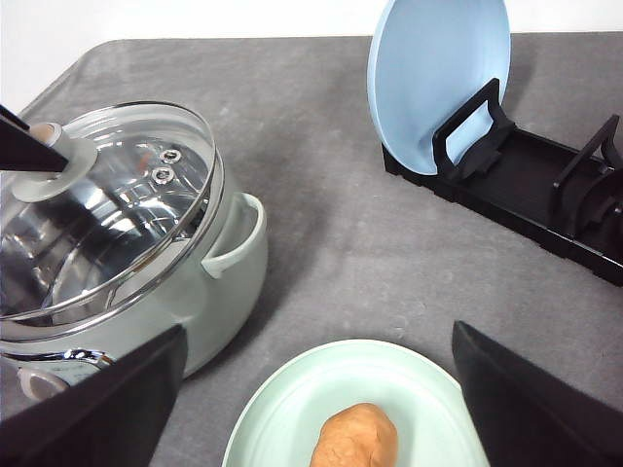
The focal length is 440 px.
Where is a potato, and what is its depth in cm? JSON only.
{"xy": [358, 438], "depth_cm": 29.3}
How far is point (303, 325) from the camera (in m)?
0.418
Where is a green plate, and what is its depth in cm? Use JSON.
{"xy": [292, 408], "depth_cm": 36.4}
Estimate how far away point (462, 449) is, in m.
0.320
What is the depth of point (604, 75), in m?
0.540
